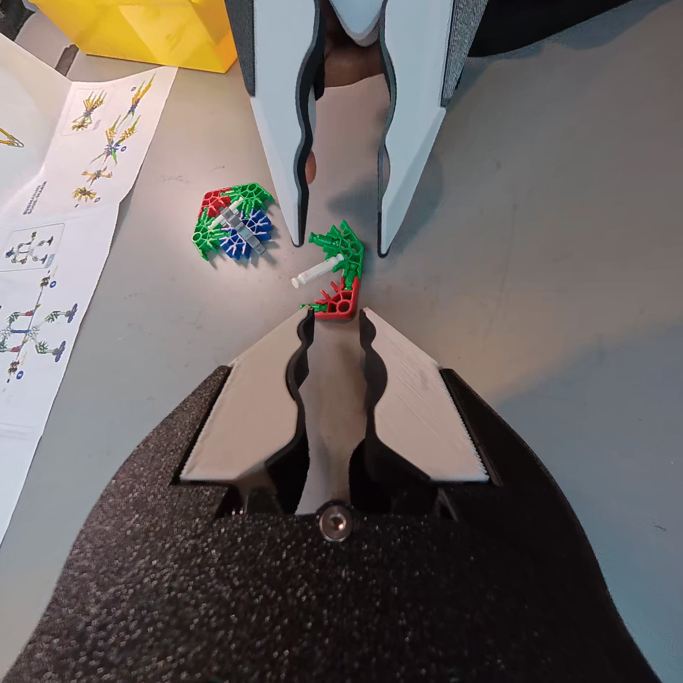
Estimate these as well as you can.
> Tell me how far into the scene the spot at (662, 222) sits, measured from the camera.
roughly 137mm
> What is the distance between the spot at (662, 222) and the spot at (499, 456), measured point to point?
roughly 158mm
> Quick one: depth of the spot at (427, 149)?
roughly 127mm
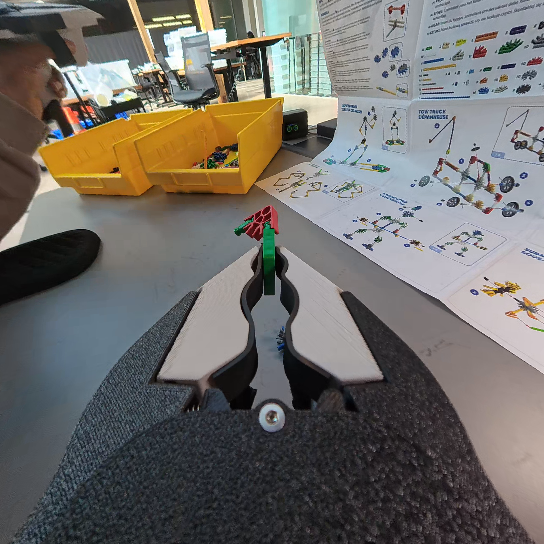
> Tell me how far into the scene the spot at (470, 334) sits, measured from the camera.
roughly 192mm
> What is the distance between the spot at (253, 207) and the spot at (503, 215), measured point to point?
roughly 336mm
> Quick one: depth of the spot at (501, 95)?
roughly 242mm
